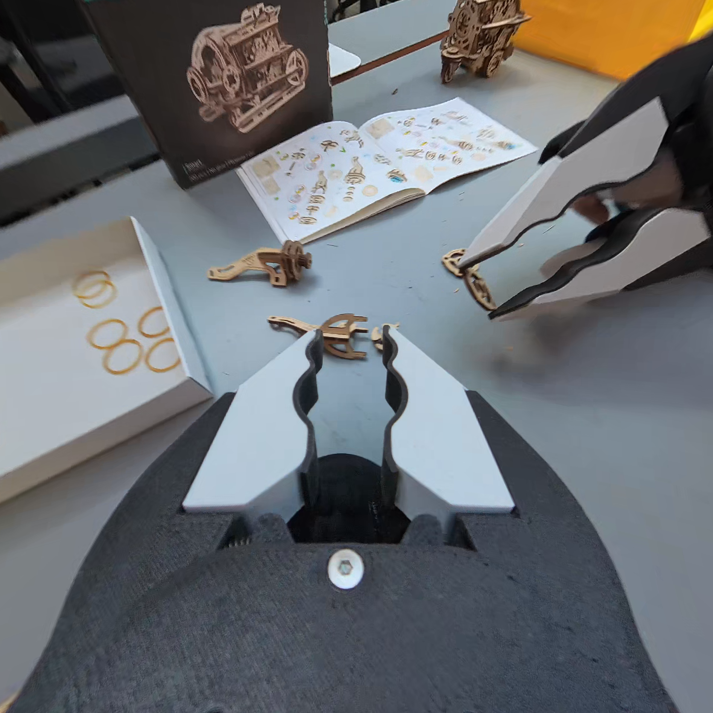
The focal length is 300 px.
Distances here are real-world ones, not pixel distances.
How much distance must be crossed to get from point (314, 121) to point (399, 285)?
0.250 m

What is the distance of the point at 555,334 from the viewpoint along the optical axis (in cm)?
22.7

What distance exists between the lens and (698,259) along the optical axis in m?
0.152

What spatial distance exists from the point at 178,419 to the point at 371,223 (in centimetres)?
23.2

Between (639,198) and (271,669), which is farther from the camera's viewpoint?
(639,198)

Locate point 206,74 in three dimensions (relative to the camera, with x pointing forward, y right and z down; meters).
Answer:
(0.262, -0.131, -0.244)

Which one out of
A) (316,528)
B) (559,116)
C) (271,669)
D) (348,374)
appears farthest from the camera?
(559,116)

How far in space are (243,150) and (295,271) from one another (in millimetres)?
187

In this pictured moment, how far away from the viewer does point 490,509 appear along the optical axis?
6.3 cm

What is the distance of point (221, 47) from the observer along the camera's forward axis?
25.7 centimetres

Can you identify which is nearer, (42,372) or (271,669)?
(271,669)

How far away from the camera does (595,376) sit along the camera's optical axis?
210 millimetres

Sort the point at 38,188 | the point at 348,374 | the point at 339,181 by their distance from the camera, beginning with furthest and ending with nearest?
the point at 38,188 → the point at 339,181 → the point at 348,374

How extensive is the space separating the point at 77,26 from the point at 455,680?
1.387 m

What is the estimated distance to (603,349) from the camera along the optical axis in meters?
0.220

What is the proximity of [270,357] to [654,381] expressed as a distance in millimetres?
267

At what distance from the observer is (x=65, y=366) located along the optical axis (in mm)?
223

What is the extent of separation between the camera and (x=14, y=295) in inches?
9.75

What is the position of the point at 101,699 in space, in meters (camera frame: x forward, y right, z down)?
(0.038, -0.032, 0.043)

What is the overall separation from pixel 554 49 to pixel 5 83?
1.339m

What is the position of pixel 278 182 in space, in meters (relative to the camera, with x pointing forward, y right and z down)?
(0.312, -0.081, -0.180)

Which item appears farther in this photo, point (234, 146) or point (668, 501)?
point (234, 146)

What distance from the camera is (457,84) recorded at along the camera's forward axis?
0.417m
